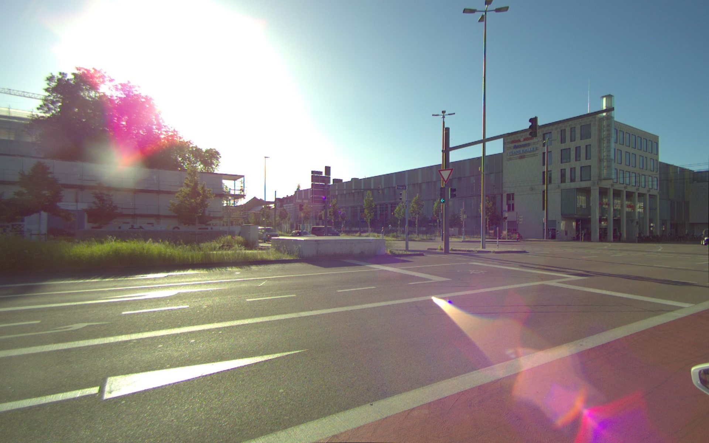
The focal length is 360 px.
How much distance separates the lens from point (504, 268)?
37.4 ft

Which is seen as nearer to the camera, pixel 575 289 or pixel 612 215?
pixel 575 289

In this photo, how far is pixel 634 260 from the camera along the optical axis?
15.1 m

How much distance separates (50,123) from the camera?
49.5 metres

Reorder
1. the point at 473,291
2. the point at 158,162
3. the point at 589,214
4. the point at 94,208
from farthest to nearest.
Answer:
the point at 589,214
the point at 158,162
the point at 94,208
the point at 473,291

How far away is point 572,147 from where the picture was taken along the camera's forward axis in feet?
215

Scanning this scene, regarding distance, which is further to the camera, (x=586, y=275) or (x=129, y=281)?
(x=586, y=275)

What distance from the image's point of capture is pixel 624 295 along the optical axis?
7.62m

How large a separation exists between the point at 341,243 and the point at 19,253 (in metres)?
9.80

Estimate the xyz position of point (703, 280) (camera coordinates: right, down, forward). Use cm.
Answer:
(931, 145, 978)

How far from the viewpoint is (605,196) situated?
215ft

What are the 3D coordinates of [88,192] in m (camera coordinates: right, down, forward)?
(-29.84, -3.41, 40.36)

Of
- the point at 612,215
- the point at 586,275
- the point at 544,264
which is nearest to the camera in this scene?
the point at 586,275

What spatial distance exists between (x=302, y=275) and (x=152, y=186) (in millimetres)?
41634

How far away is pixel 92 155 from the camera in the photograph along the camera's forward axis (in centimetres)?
4701

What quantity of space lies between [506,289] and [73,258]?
37.7 feet

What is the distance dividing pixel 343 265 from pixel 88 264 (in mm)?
7217

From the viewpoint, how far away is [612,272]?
11.0 metres

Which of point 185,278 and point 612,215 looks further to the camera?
point 612,215

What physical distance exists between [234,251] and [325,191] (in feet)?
75.6

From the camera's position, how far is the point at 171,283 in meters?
7.85

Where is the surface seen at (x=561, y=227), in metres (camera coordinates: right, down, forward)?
(38.09, 0.54, 67.83)

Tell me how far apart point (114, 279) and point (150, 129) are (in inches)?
1919
